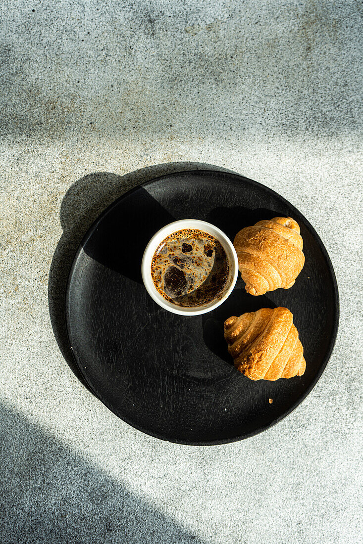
Along the camera's viewing axis, the black plate @ (179, 347) is 41 cm out.
In this photo, of point (18, 399) and the baked croissant @ (265, 343), the one closer to the camera is the baked croissant @ (265, 343).
Of the white ceramic cup and point (11, 15), the one nearer the lens is the white ceramic cup.
The estimated depth of point (163, 277) from the camera is 40 cm.
The segment joining the white ceramic cup @ (154, 248) and the black plate @ (179, 347) has a length of 10 cm.
